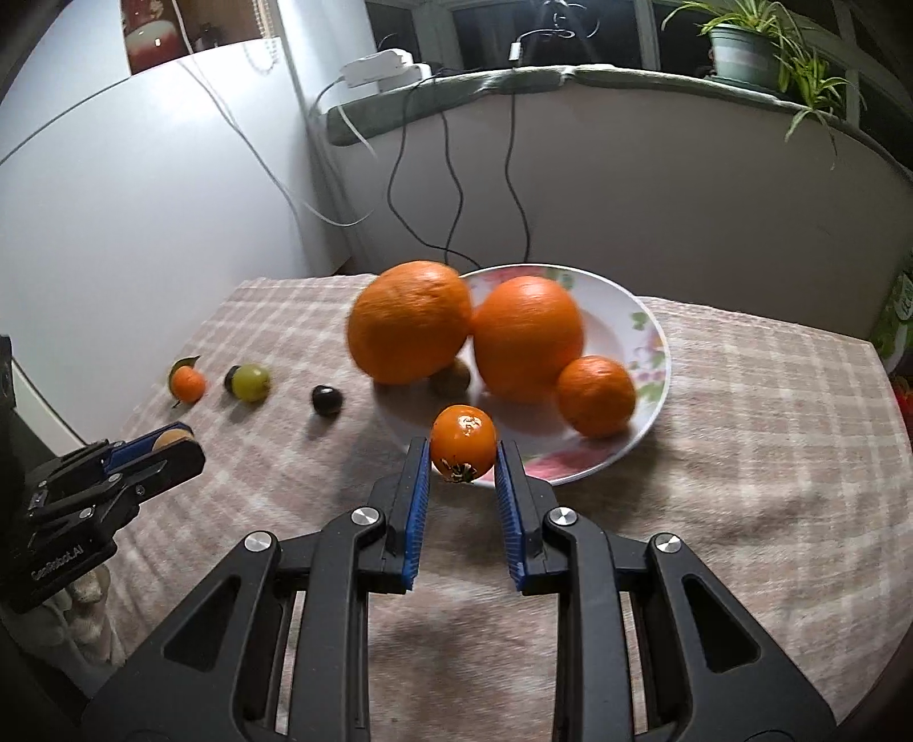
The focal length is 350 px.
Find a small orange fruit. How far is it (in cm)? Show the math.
Pixel: (464, 436)
Opposite edges: (463, 404), (463, 482)
Apparent size = 482 - 404 = 78 px
True size ≈ 2.7 cm
Distance from the camera = focal length × true size / apparent size = 350 × 2.7 / 78 = 12.1 cm
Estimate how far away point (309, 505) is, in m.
0.186
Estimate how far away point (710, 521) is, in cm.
13.2
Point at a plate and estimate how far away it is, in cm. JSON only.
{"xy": [622, 331], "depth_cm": 20.9}
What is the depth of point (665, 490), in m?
0.153
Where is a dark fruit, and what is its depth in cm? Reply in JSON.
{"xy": [324, 398], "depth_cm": 22.5}
